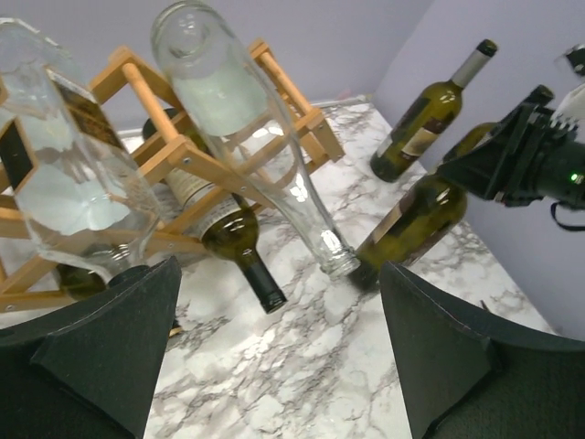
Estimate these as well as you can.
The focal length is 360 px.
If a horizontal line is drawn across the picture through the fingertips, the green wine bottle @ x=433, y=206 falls above it.
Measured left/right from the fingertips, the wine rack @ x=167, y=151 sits 0.095 metres to the left.
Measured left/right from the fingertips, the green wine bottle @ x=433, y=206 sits 0.175 metres to the right.
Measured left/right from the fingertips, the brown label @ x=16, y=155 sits 0.178 metres to the left.
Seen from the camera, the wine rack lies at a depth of 0.285 metres.
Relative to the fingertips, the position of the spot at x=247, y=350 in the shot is lower.
